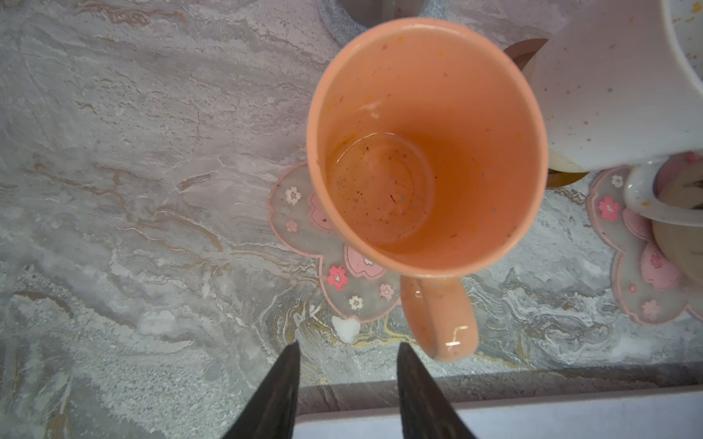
Operator: If I'm looking through this camera, how far away is the peach cup at (427, 143), in inches? Number only.
Robot: 6.5
Operator: How much farther off is the pink flower coaster at (304, 212) than the spot at (405, 383), in inches? Number only.
Robot: 3.9
Operator: Quick check: how far is the peach cup at (427, 143) from the pink flower coaster at (304, 212), in inches? Number only.
Robot: 3.8
Operator: Out of the spot at (604, 179) and the spot at (169, 308), which one is the farther away?
Robot: spot at (604, 179)
Operator: How far does the spot at (200, 210) lie from the point of view of this shot, in inches? Number only.
Robot: 6.9
Operator: At what distance from the camera does the spot at (286, 133) appear, in inches? Number only.
Robot: 7.2
